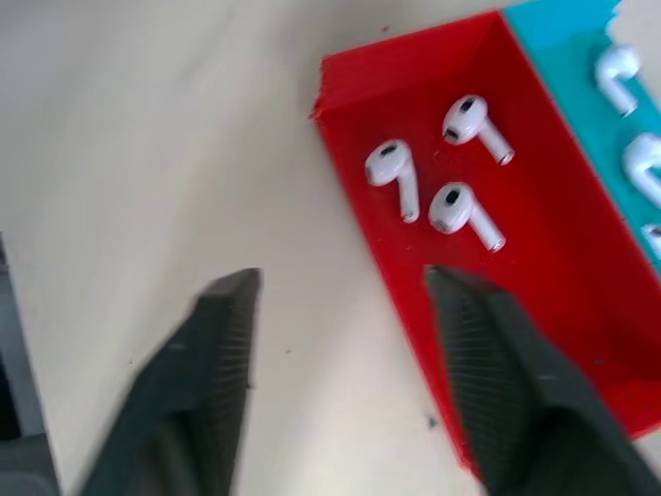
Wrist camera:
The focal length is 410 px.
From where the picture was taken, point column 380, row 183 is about 7 inches away.
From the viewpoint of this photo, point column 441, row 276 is 4 inches away.
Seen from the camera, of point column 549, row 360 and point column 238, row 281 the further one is point column 238, row 281.
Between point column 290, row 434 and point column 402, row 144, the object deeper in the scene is point column 402, row 144.
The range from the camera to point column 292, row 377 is 6 inches.
